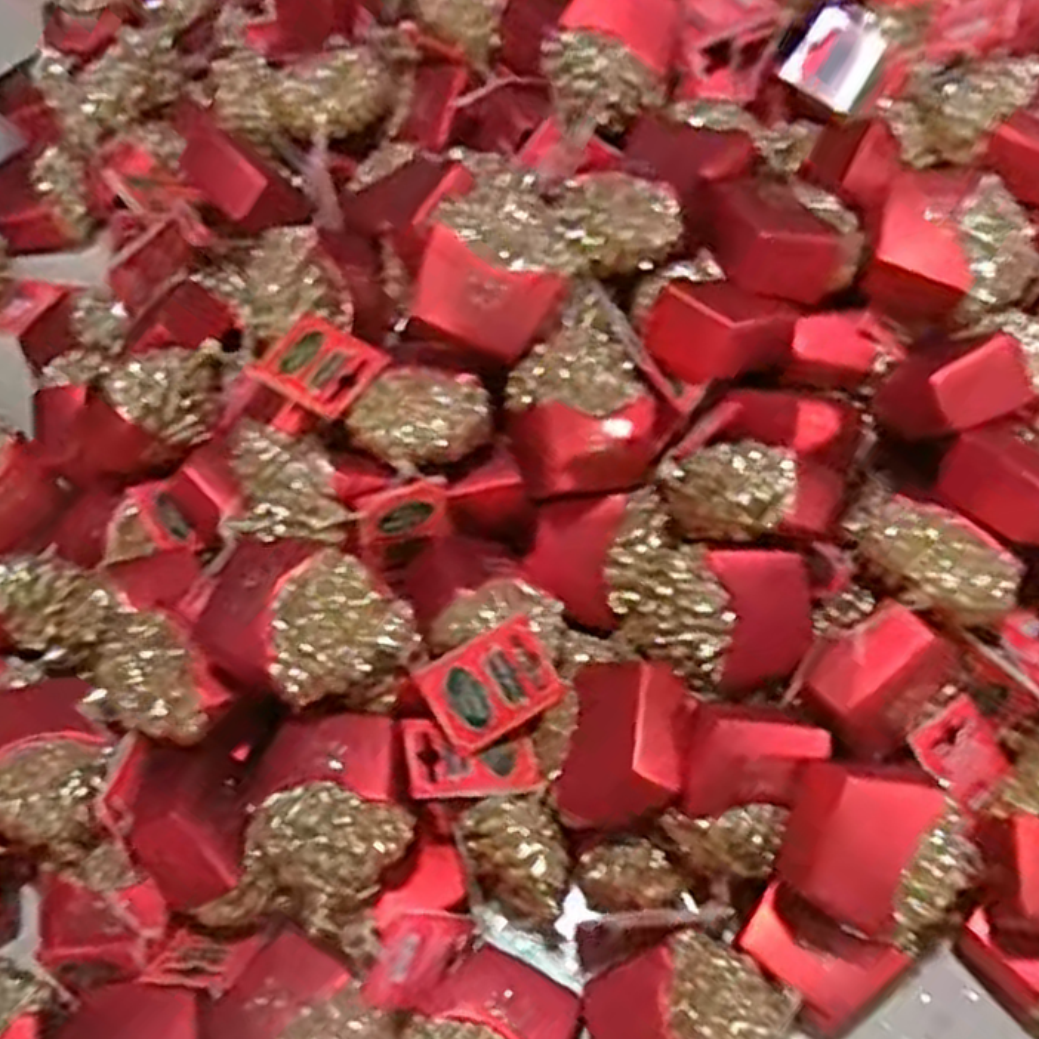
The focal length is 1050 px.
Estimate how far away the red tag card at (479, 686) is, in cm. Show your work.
Edges: (434, 720), (548, 653)
True size ≈ 6.4 cm
Apparent size = √((548 - 434)² + (720 - 653)²) = 132 px
Distance = focal length × true size / apparent size = 1050 × 6.4 / 132 = 50.9 cm
